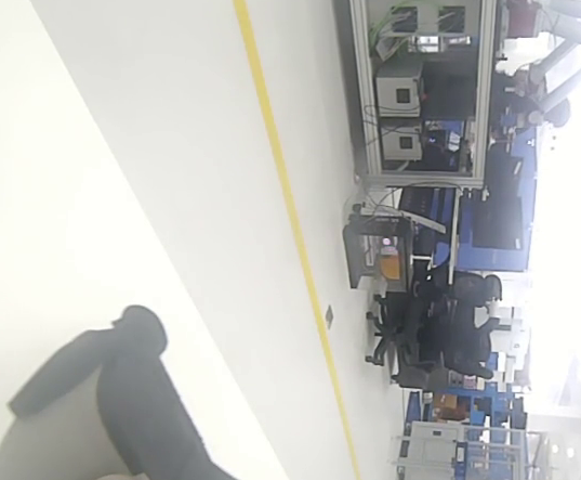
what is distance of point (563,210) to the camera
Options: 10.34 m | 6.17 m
6.17 m
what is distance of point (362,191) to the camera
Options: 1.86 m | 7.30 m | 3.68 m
3.68 m
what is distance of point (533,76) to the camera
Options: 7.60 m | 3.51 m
3.51 m
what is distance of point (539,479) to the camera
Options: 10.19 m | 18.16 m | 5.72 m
5.72 m
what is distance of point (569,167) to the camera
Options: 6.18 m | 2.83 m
6.18 m
